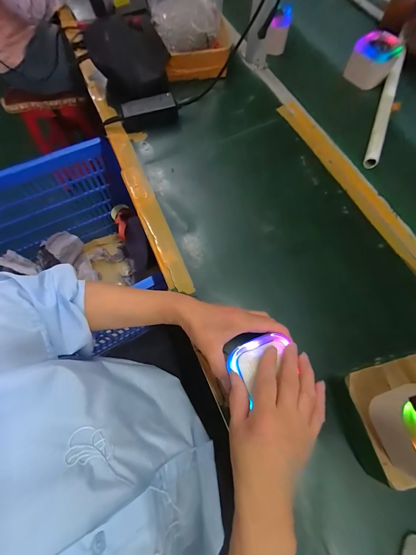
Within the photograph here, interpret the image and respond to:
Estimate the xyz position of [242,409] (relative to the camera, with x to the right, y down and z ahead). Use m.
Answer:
(0.037, 0.141, 0.260)

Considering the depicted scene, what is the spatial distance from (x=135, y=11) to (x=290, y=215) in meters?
0.806

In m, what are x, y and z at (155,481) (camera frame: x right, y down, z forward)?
(-0.057, 0.221, 0.263)

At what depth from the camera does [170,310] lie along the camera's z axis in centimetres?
33.7

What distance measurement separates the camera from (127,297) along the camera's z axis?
13.77 inches

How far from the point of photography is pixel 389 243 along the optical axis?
43.8 cm

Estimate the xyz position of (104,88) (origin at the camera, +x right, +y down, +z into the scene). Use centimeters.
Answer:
(-25.9, -47.3, 60.8)

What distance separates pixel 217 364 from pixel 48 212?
77.6 cm

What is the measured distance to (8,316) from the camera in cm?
26.8

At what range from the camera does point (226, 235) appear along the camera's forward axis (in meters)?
0.447

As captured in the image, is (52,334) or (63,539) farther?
(52,334)

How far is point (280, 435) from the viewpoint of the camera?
23.2 centimetres

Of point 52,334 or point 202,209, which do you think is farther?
point 202,209

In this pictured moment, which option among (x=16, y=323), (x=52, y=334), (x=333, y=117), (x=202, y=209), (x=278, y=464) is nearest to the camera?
(x=278, y=464)

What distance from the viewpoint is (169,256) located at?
0.427 meters

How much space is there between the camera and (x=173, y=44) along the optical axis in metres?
0.582

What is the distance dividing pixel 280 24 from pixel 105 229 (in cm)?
81.1

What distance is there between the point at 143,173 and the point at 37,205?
47.0 centimetres

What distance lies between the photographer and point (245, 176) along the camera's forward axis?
48.4 cm

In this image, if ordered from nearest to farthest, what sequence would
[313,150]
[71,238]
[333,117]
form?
[313,150]
[333,117]
[71,238]

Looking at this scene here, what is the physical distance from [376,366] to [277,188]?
0.346m

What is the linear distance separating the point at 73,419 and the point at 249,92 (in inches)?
28.12

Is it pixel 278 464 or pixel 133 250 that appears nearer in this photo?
pixel 278 464
